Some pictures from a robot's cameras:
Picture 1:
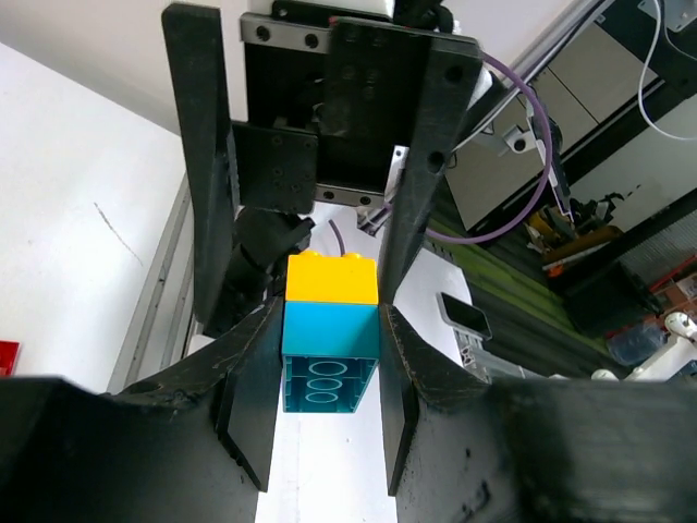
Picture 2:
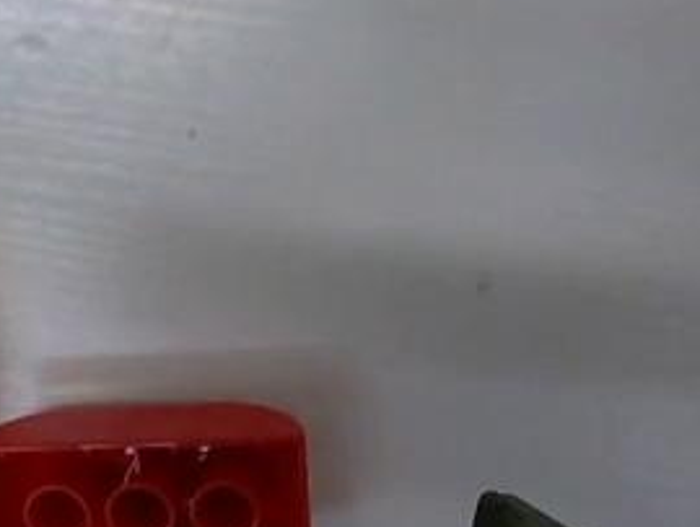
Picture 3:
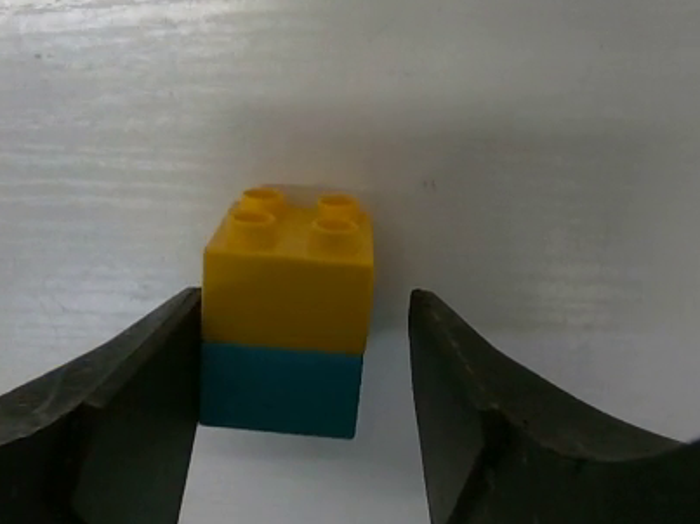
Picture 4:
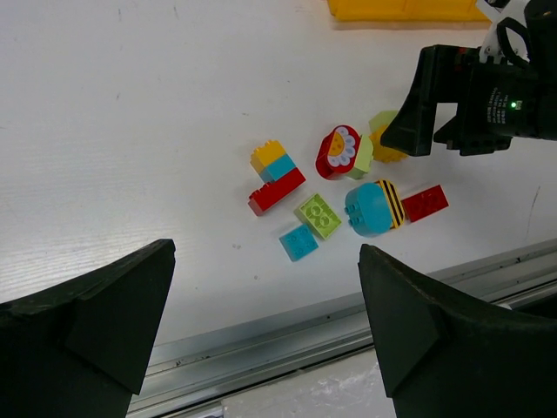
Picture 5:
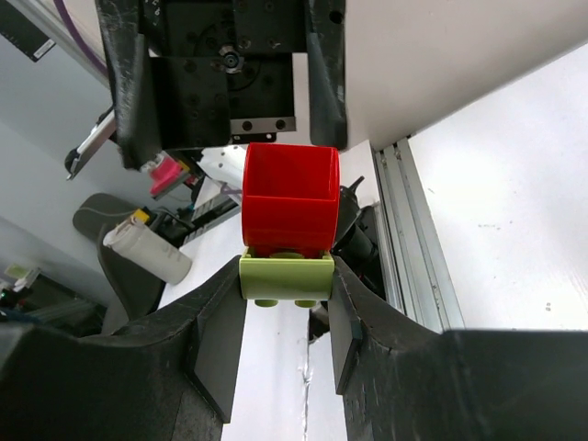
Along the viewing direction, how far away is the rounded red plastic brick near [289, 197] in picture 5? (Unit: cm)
Approximately 12.1 centimeters.
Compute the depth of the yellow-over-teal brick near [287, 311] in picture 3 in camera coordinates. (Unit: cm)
Approximately 12.6 centimeters.
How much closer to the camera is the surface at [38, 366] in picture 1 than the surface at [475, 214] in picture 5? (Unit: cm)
10.1 centimeters.
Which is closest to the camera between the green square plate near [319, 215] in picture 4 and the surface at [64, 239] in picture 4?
The surface at [64, 239] in picture 4.
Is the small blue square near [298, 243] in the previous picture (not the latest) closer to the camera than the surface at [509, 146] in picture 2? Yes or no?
No.
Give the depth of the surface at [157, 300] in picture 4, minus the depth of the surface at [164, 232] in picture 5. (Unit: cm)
-248.3 centimeters.
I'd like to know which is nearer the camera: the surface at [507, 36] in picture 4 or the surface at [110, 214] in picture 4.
The surface at [507, 36] in picture 4.
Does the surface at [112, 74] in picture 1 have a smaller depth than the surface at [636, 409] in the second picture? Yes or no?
No.
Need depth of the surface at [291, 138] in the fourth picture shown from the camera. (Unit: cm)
Approximately 42.5 centimeters.
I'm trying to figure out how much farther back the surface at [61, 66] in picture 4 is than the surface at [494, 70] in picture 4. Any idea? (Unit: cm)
Approximately 6.1 centimeters.
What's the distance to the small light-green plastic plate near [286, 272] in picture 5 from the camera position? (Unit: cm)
Approximately 12.4 centimeters.
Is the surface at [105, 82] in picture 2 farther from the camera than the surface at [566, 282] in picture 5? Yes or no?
No.
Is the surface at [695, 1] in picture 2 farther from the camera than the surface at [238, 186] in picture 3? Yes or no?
Yes.
